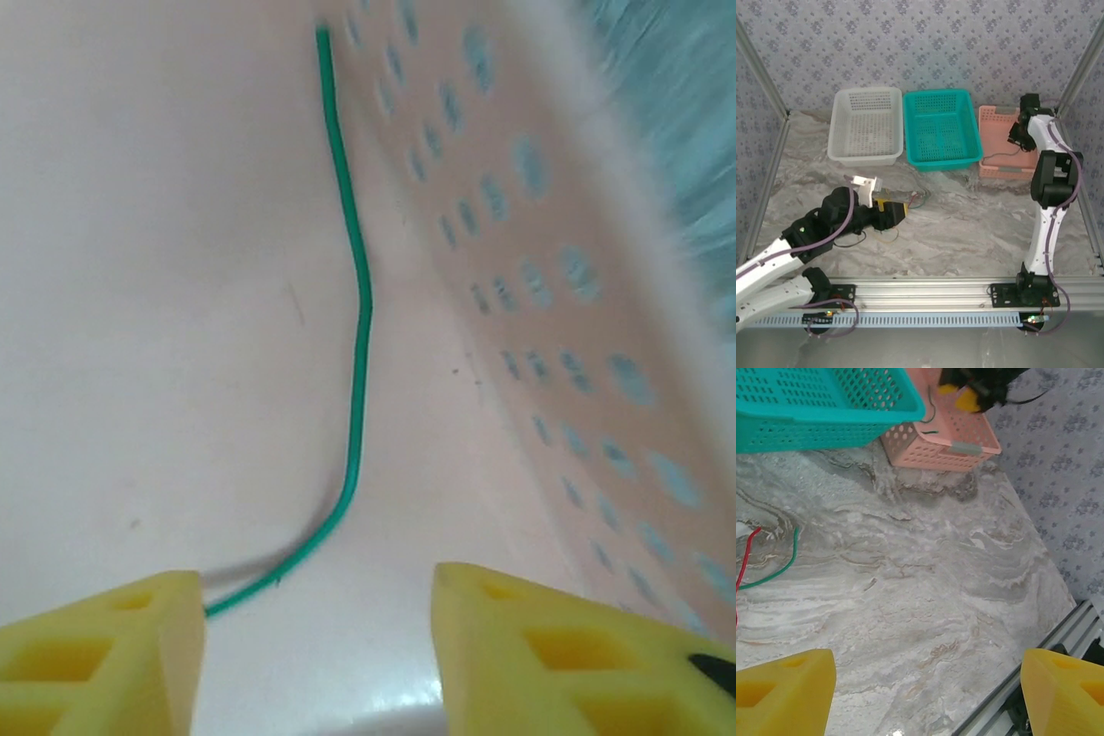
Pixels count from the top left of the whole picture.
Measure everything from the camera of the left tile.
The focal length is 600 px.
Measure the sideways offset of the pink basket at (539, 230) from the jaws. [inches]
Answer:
right: 1.2 inches
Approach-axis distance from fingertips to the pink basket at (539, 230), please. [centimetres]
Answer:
1.3 centimetres
